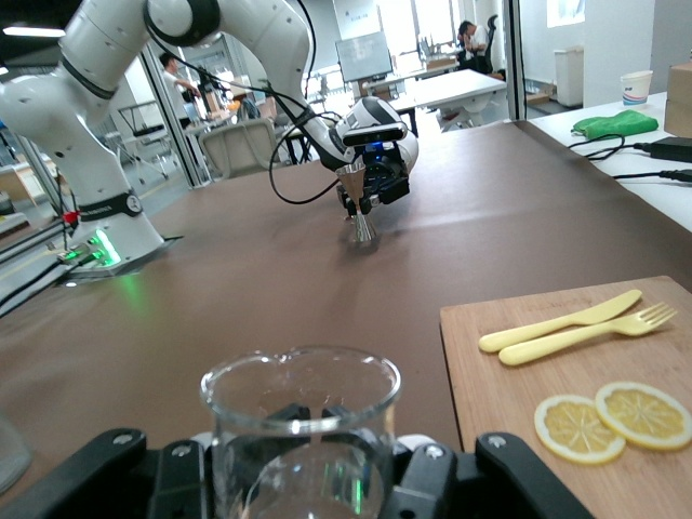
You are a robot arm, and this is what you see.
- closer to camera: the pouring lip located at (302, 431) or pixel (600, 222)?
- The pouring lip located at (302, 431) is closer.
